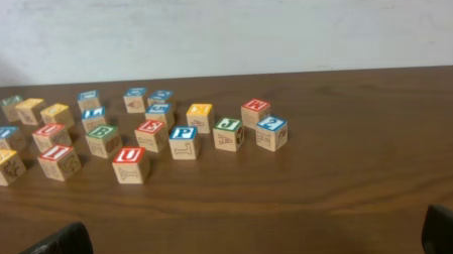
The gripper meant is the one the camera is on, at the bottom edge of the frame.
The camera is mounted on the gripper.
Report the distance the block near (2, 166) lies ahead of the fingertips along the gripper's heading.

24.7 cm

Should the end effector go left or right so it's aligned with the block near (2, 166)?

left

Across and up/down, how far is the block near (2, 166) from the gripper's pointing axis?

28.4 cm left, 12.9 cm down

